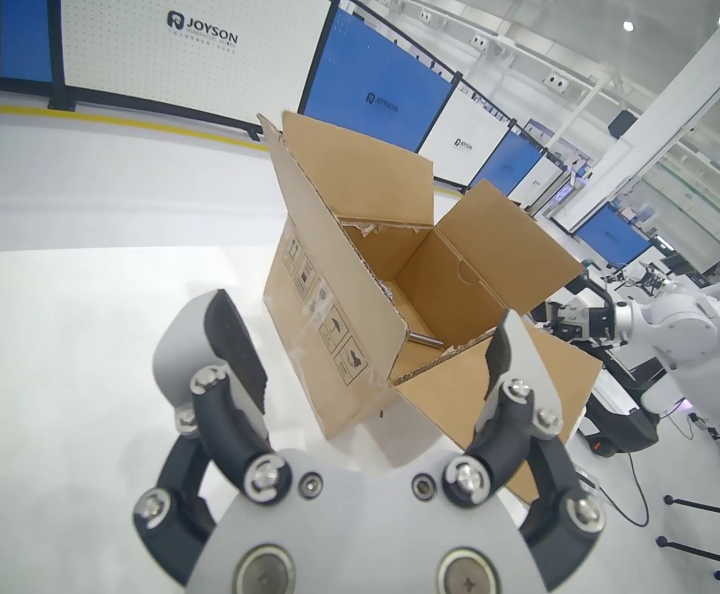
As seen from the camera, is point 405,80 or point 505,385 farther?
point 405,80

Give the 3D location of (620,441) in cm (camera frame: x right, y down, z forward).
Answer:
(138.6, 79.5, 136.0)

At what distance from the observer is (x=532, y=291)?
1.325 ft

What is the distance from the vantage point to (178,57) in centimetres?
151.9

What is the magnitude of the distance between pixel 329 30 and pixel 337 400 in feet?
8.202

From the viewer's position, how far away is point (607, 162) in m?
4.353

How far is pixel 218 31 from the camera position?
4.975 ft

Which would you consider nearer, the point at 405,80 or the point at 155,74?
the point at 155,74

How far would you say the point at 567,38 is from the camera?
4326mm

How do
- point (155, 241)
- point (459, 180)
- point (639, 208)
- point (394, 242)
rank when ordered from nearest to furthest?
point (394, 242), point (155, 241), point (459, 180), point (639, 208)

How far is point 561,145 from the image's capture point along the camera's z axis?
500.5 centimetres

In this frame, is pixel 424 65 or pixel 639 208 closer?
pixel 424 65

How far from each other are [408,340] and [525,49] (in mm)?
7094

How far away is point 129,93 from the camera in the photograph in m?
1.533

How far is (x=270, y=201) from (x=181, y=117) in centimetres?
98.6

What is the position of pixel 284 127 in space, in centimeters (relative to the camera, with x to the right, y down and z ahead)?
(-9.7, -19.9, 30.8)

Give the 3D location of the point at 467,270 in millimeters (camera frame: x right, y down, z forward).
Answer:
(175, -47, 470)

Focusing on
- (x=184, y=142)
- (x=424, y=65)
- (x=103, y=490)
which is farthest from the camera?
(x=424, y=65)

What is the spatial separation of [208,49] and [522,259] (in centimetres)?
225.3

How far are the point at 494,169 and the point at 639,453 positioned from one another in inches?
142.88

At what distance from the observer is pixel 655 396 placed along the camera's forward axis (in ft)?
4.357

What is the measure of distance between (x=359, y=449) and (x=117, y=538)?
0.247m

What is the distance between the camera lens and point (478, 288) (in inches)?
18.06
